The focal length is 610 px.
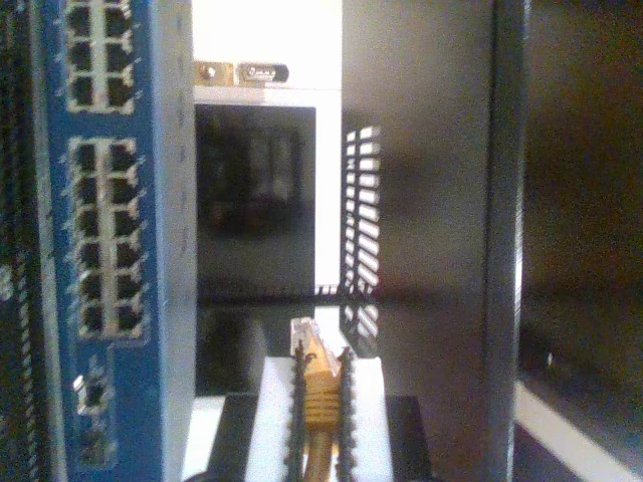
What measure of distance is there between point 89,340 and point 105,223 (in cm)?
5.2

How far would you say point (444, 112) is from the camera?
337mm

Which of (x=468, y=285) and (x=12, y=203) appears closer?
(x=12, y=203)

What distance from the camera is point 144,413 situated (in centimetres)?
27.5

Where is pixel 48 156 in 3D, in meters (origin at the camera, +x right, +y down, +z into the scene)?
(-0.116, -0.034, 0.255)

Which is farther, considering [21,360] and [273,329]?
[273,329]

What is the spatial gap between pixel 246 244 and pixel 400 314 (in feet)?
3.121

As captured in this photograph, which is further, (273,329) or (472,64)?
(273,329)

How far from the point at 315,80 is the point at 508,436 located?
7.113 ft

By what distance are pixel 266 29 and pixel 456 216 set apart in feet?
7.172

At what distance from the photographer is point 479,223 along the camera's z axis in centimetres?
28.9

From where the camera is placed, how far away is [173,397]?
311 millimetres

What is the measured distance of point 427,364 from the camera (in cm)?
37.6

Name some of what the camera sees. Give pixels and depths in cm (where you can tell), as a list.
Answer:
- cable (318, 397)
- clear plug (304, 335)
- port block (101, 236): 26.4 cm

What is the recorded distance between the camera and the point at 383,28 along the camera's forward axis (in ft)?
1.576

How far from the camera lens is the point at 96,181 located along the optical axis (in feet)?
0.854

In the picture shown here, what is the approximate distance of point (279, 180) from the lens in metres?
1.637

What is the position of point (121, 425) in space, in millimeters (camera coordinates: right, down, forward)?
(-92, 83, 274)
